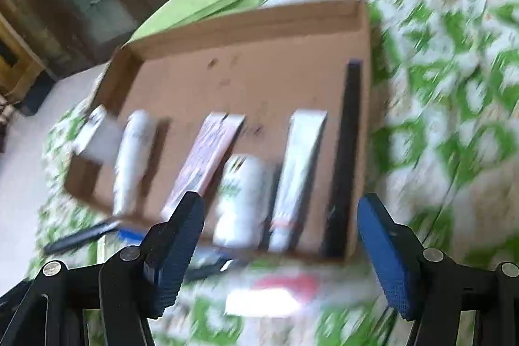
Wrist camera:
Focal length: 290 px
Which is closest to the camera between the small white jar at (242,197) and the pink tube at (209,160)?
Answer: Looks like the small white jar.
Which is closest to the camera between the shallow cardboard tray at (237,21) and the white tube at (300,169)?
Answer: Looks like the white tube.
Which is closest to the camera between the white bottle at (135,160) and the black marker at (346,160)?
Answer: Looks like the black marker.
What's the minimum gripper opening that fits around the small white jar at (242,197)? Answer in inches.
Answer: 1.4 inches, roughly.
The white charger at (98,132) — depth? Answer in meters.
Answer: It's roughly 0.230 meters from the lens.
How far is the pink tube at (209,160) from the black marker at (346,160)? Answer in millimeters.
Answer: The distance is about 105 millimeters.
